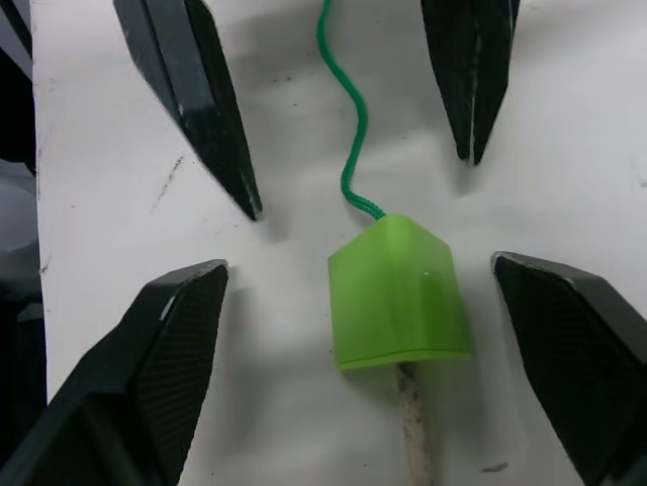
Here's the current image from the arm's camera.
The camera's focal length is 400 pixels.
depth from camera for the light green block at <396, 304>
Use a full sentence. From the viewpoint of this photo, the light green block at <396, 304> is 7.6 cm away.
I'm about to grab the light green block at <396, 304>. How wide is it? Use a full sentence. The width of the light green block at <396, 304> is 3.1 cm.
